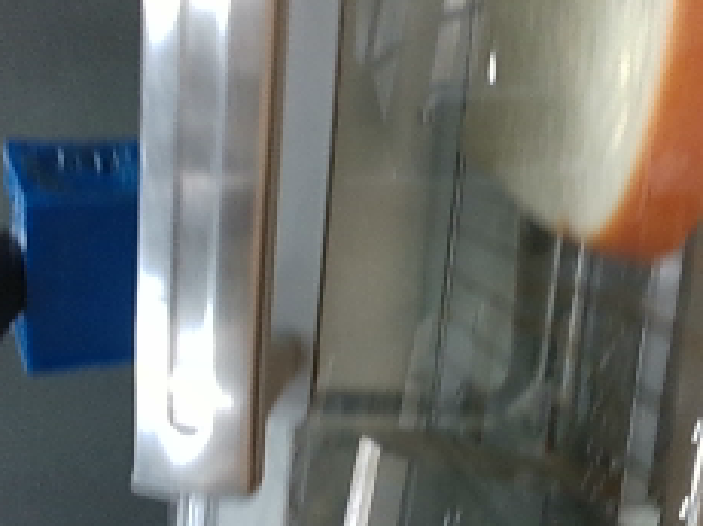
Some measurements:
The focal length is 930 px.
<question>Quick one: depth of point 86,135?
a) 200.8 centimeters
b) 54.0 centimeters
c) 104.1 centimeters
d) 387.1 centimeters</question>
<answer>b</answer>
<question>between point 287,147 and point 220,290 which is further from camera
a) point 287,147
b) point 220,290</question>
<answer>a</answer>
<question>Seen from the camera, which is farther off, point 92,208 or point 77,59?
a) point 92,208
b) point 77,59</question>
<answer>b</answer>
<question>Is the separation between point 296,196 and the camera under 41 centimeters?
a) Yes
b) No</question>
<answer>a</answer>
